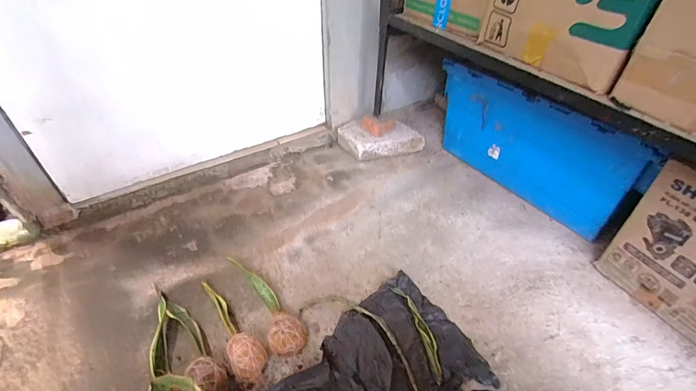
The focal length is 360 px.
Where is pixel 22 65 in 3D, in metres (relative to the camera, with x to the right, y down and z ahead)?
(-0.695, -0.278, 0.767)

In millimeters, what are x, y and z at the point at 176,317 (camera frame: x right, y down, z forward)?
(-361, 256, 755)

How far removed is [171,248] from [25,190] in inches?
15.52

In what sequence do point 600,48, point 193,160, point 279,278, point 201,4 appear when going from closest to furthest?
1. point 600,48
2. point 279,278
3. point 201,4
4. point 193,160

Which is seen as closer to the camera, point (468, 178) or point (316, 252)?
point (316, 252)

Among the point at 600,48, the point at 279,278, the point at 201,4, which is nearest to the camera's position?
the point at 600,48

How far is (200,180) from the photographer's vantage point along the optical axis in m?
1.12

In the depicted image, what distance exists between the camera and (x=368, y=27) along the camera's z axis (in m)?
1.16

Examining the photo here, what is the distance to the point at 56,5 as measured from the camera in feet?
2.46

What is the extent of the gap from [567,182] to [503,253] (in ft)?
0.93

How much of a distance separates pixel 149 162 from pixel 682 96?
1219 millimetres

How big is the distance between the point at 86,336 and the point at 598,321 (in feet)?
3.52

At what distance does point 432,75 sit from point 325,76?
46.5 centimetres

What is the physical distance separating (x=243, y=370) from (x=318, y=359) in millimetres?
142

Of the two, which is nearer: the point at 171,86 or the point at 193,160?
the point at 171,86

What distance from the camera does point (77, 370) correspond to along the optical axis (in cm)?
69.9

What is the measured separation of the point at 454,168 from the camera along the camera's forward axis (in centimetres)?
118.8

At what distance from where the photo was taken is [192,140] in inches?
43.26

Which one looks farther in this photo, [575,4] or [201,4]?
[201,4]

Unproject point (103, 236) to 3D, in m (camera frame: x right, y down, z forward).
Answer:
(-0.667, 0.112, 0.977)

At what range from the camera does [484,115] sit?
1.07 meters

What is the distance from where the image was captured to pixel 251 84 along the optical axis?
1145 mm

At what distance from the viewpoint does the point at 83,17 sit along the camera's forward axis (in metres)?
0.80
